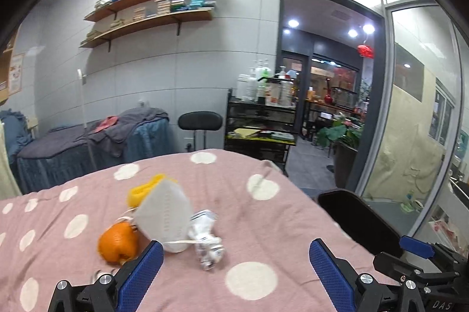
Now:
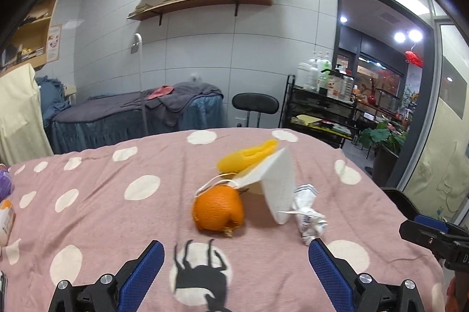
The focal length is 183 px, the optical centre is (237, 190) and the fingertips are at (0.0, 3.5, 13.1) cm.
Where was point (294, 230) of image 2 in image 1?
[194, 256]
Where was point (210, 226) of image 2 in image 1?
[110, 258]
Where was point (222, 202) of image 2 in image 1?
[115, 238]
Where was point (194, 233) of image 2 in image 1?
[102, 264]
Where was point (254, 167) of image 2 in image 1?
[141, 203]
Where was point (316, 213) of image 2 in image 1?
[211, 239]
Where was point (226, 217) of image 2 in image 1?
[117, 251]
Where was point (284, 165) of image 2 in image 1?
[159, 200]
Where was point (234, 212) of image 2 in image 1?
[121, 247]
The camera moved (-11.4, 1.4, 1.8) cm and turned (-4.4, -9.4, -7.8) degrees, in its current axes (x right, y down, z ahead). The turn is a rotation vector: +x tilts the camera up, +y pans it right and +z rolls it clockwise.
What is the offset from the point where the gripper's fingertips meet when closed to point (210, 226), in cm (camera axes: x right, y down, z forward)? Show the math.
Same point in image 1: (110, 258)
Lens distortion: too large to triangulate
Depth ≈ 19.6 cm
Right of the camera = (x - centre x) * depth / focal length = (210 - 237) * 19.6 / 183 = -2.9 cm
Down from the camera = (y - centre y) * depth / focal length = (226 - 190) * 19.6 / 183 = 3.9 cm
From the fingertips = (right, down, depth) - fingertips = (-2.9, 3.9, 19.6) - (0.0, 3.5, 13.1) = (-2.9, 0.4, 6.5) cm
Between the fingers? no
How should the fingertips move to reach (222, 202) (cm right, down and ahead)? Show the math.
Same point in image 1: (115, 238)
Lens distortion: too large to triangulate
Depth ≈ 20.0 cm
Right of the camera = (x - centre x) * depth / focal length = (222 - 237) * 20.0 / 183 = -1.6 cm
Down from the camera = (y - centre y) * depth / focal length = (202 - 190) * 20.0 / 183 = 1.3 cm
From the fingertips = (right, down, depth) - fingertips = (-1.6, 1.3, 20.0) - (0.0, 3.5, 13.1) = (-1.6, -2.2, 6.9) cm
Between the fingers? no
